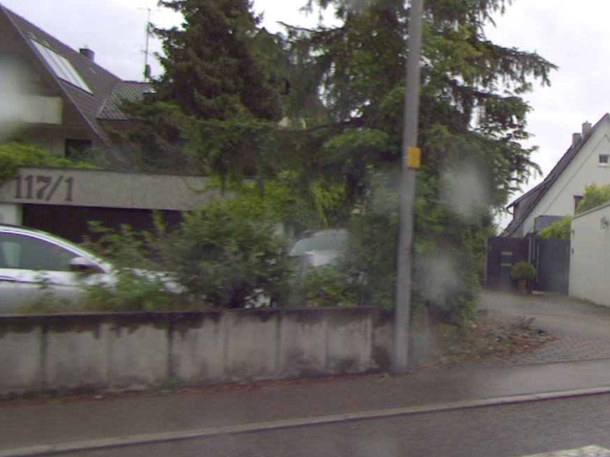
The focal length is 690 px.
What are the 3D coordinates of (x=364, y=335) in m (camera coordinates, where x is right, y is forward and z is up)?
(0.63, 7.13, -1.07)

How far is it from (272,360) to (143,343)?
1181mm

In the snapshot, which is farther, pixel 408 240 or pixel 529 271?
pixel 529 271

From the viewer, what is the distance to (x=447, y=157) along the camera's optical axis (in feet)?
26.4

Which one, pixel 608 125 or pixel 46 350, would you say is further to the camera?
pixel 608 125

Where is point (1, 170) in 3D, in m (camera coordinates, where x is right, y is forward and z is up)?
(-6.31, 16.26, 1.18)

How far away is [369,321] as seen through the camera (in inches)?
284

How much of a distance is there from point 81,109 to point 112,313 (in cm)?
2493

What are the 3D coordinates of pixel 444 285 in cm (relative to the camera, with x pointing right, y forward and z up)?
(199, 963, -79)

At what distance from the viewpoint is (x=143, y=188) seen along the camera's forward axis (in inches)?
622

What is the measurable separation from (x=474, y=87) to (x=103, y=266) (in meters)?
6.18

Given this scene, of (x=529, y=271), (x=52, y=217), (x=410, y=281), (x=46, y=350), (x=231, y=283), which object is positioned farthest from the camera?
(x=529, y=271)

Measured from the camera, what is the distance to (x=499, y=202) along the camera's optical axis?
35.7 ft

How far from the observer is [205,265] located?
6792 mm

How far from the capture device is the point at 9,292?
24.6 feet

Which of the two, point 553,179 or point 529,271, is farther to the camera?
point 553,179

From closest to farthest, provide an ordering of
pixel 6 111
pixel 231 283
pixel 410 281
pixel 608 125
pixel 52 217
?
pixel 231 283
pixel 410 281
pixel 52 217
pixel 6 111
pixel 608 125

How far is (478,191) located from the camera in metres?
9.22

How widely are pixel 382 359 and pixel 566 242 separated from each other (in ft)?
54.6

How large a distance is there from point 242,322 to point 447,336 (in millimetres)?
2824

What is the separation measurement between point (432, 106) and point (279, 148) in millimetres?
2236

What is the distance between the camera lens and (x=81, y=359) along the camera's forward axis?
20.8ft

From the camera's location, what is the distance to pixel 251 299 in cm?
711
